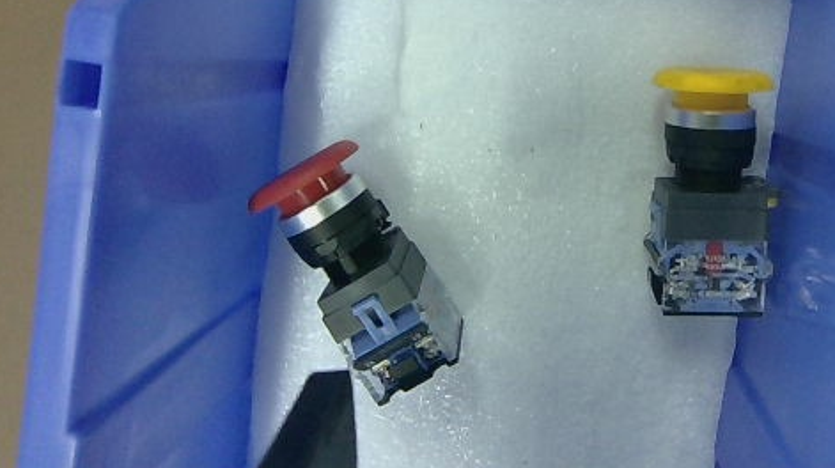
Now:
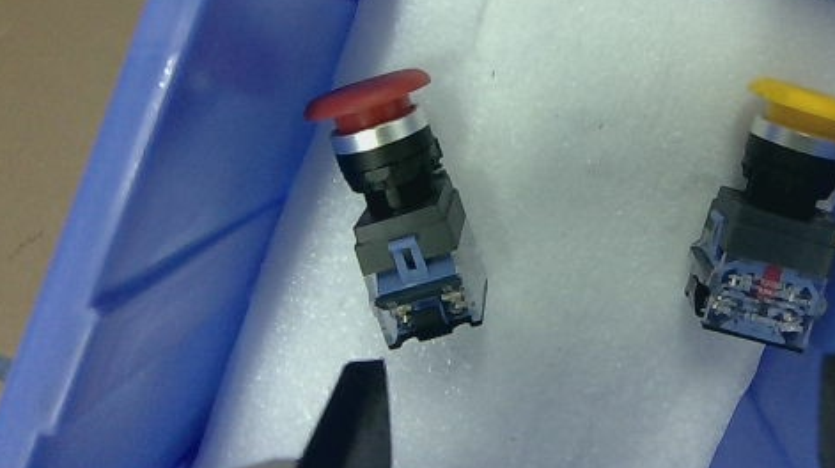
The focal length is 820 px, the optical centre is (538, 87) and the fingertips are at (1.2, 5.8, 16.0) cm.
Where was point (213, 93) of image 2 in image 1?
[151, 210]
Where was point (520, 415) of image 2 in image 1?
[526, 439]
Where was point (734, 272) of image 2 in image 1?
[679, 255]
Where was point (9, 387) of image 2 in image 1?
out of view
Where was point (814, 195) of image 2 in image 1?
[737, 166]
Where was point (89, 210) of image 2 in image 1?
[47, 347]
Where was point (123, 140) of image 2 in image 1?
[61, 277]
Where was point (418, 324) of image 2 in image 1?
[400, 375]
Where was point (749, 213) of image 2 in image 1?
[678, 198]
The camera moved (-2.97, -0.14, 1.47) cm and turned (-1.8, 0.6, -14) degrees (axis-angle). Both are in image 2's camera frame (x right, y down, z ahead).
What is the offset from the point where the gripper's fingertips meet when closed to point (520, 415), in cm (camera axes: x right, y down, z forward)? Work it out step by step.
Match in image 1: (526, 439)
Lens distortion: small
Without the rotation = (526, 439) rotated by (1.8, -0.6, 14) degrees = (437, 395)
Disparity in x = 437 − 520 = -83 px
Pixels from centre = 437 − 538 = -101 px
Depth = (focal length × move right − pixels from centre × move ahead) / disparity = (820 × (-2.97) − (-101) × 1.47) / (-83) = (-2435.4 − (-148.47)) / (-83) = -2286.93 / (-83) = 27.6 cm
Right of the camera = (x − centre x) × depth / focal length = (520 − 538) × 27.6 / 820 = -0.6 cm
Down from the camera = (y − centre y) × depth / focal length = (415 − 87) × 27.6 / 820 = 11.0 cm
From the fingertips = (right, down, depth) − fingertips = (-0.6, 11.0, 27.6) − (1.2, 5.8, 16.0) = (-1.8, 5.2, 11.6) cm
Between the fingers? no
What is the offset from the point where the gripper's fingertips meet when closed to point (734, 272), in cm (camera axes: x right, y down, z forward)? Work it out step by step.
Match in image 1: (679, 255)
Lens distortion: small
Without the rotation = (679, 255) rotated by (1.8, -0.6, 14) degrees = (628, 256)
Disparity in x = 628 − 734 = -106 px
Pixels from centre = 628 − 538 = 90 px
Depth = (focal length × move right − pixels from centre × move ahead) / disparity = (820 × (-2.97) − 90 × 1.47) / (-106) = (-2435.4 − 132.3) / (-106) = -2567.7 / (-106) = 24.2 cm
Right of the camera = (x − centre x) × depth / focal length = (734 − 538) × 24.2 / 820 = 5.8 cm
Down from the camera = (y − centre y) × depth / focal length = (272 − 87) × 24.2 / 820 = 5.5 cm
From the fingertips = (right, down, depth) − fingertips = (5.8, 5.5, 24.2) − (1.2, 5.8, 16.0) = (4.6, -0.3, 8.2) cm
Between the fingers? no
